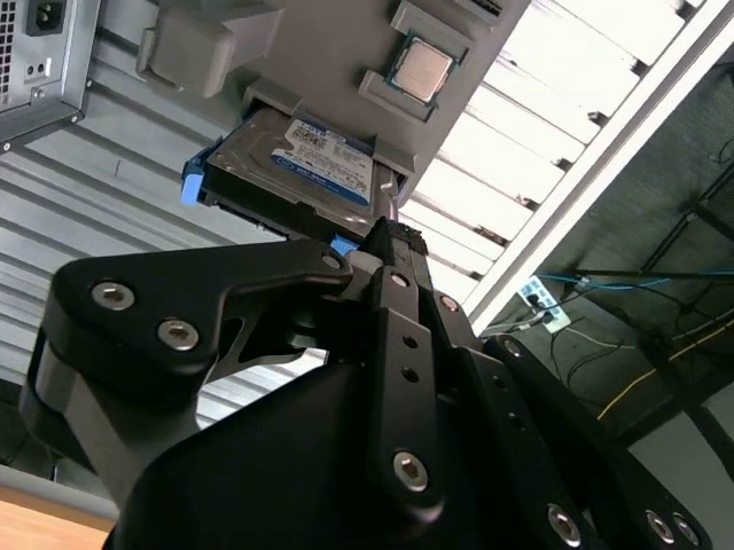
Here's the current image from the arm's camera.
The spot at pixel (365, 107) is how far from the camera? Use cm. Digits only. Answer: 33.2
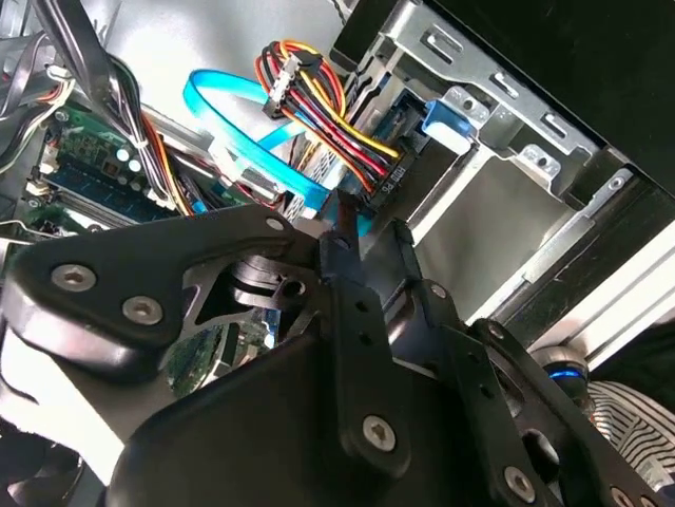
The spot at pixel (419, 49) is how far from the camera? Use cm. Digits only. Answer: 11.8
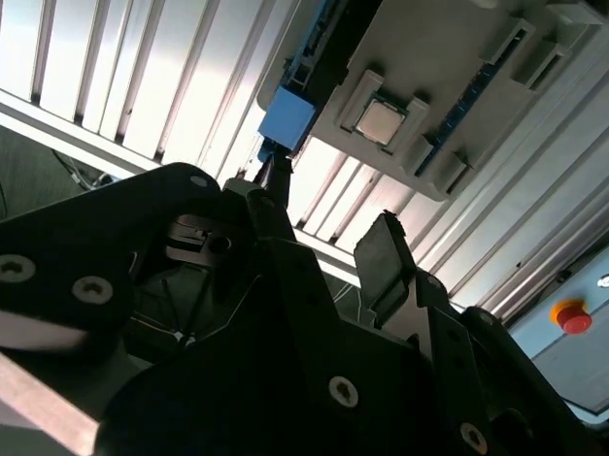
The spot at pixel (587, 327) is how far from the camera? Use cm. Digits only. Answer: 39.5
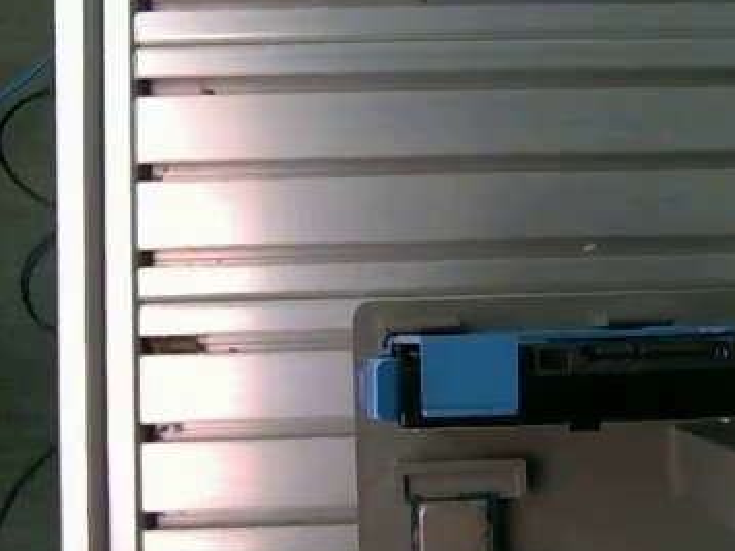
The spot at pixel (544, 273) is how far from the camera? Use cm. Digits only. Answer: 37.5
